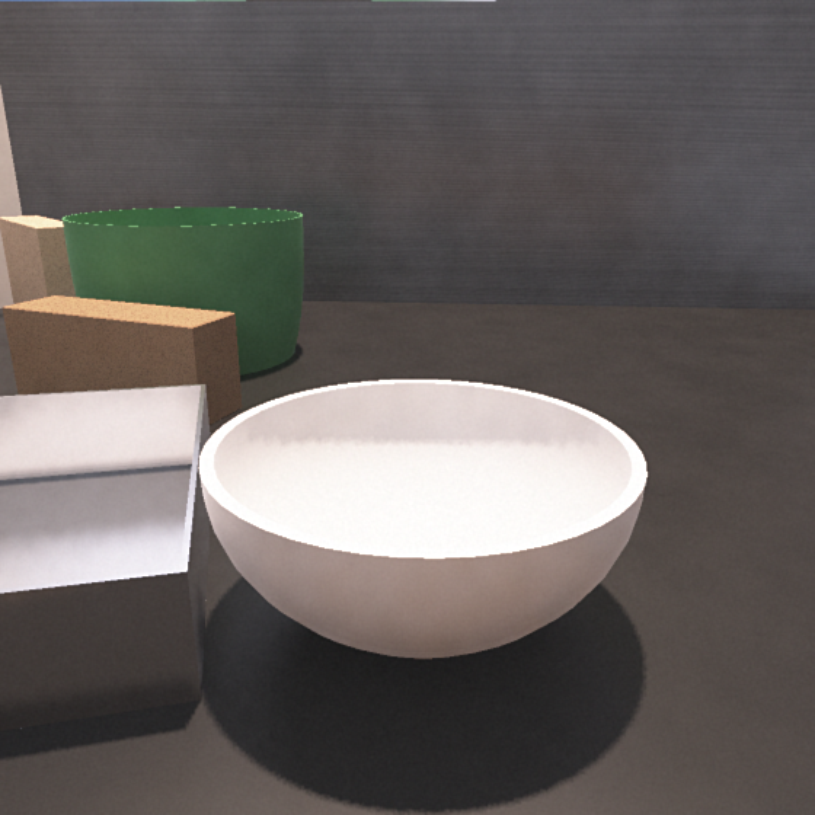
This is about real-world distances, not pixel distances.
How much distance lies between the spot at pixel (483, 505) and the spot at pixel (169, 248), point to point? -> approx. 337 mm
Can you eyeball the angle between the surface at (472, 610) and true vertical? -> approx. 15 deg
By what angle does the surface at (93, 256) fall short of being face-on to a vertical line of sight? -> approx. 89 deg
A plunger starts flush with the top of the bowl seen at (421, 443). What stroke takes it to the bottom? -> approx. 67 mm
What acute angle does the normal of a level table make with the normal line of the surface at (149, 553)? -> approx. 0 deg
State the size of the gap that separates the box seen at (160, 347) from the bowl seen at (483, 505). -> approx. 158 mm
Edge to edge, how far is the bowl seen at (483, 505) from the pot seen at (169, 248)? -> approx. 256 mm
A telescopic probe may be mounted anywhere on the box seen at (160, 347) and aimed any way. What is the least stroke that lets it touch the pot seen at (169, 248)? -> approx. 17 mm
